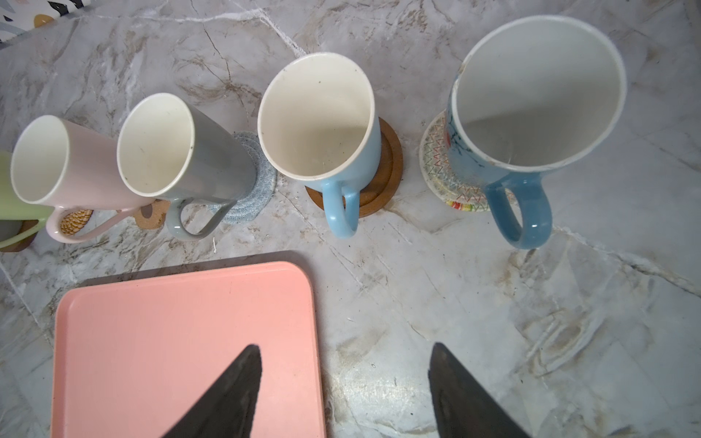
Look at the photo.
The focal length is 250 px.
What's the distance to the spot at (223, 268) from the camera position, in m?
It's about 0.278 m away.
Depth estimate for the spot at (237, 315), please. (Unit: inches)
I'd say 11.1 in.
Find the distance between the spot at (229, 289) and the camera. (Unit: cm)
About 28.8 cm from the camera.
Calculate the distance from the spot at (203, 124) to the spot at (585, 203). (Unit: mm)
I'd say 330 mm.
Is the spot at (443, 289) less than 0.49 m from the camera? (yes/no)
Yes
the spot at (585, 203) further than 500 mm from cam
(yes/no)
No
